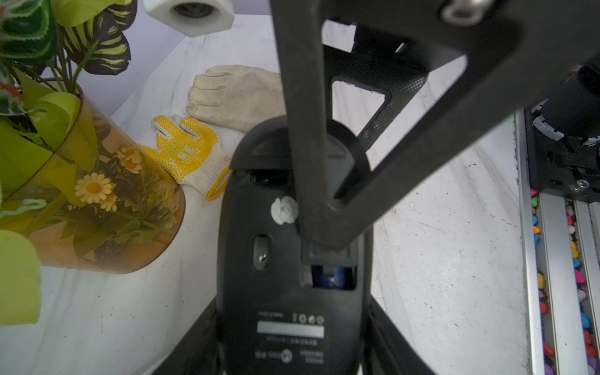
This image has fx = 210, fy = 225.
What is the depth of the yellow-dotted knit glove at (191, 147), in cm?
35.3
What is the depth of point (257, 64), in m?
0.454
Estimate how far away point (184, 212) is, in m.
0.311
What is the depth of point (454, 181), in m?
0.268
